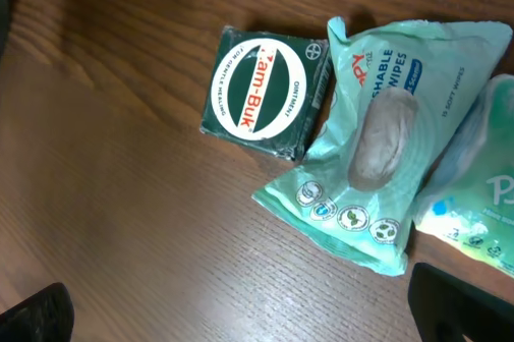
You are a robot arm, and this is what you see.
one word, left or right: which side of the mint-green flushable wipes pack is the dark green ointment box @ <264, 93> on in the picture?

left

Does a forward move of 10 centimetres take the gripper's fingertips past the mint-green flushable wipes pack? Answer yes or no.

yes

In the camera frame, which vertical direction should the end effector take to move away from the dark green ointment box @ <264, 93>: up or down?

down

